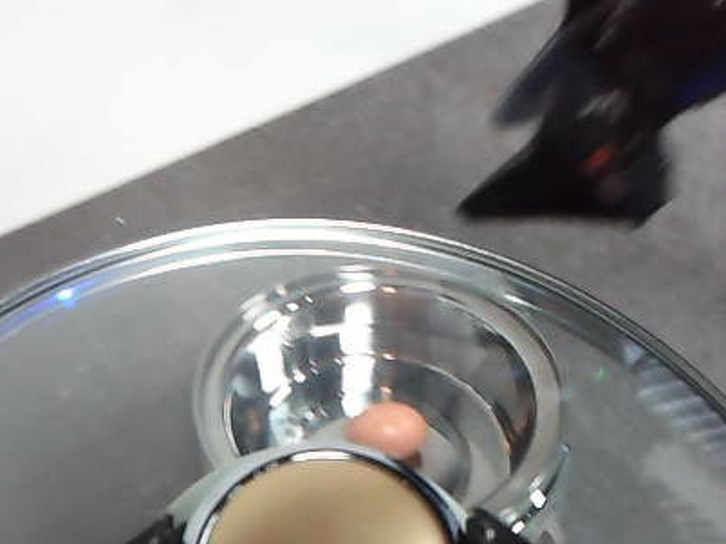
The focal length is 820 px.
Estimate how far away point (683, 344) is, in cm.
70.4
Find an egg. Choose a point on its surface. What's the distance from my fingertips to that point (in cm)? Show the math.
Where the fingertips would meet: pixel (323, 539), depth ~ 13.3 cm
Egg: pixel (389, 427), depth ~ 52.7 cm
Forward = object depth - fingertip depth = 52.7 - 13.3 = 39.4 cm
Right of the fingertips ~ 4.2 cm
Down from the fingertips ~ 0.8 cm
Total distance = sqrt(forward**2 + right**2 + down**2) = sqrt(39.4**2 + 4.2**2 + 0.8**2) = 39.6 cm
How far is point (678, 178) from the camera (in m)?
0.843
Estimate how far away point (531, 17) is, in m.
1.073
